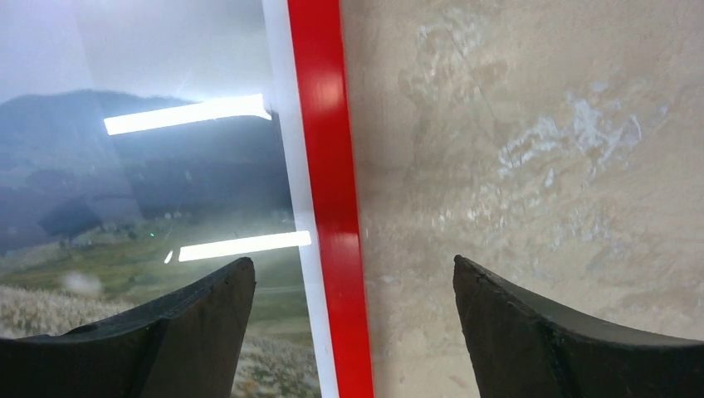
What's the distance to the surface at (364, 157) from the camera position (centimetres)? 17.8 centimetres.
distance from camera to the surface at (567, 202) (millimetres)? 184 millimetres.
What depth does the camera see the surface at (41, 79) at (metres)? 0.166 metres.
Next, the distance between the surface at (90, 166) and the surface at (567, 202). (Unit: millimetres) 244 millimetres.
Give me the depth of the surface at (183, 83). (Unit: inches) 6.4 inches.
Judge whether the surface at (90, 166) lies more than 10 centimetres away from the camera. Yes.
